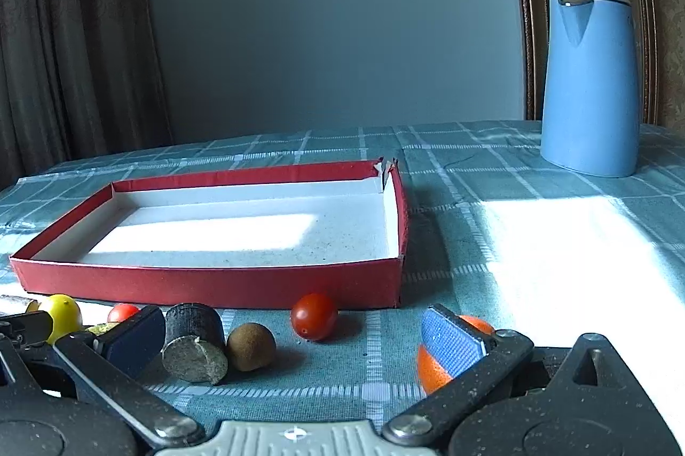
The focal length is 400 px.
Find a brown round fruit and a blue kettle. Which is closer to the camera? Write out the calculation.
Brown round fruit: pixel (250, 346), depth ≈ 19.3 cm
Blue kettle: pixel (587, 82), depth ≈ 36.6 cm
Comparison: 19.3 < 36.6
Closer: brown round fruit
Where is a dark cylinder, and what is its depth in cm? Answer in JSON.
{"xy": [193, 341], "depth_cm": 18.6}
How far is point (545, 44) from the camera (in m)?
0.797
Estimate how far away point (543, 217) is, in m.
0.309
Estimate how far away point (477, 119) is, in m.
1.041
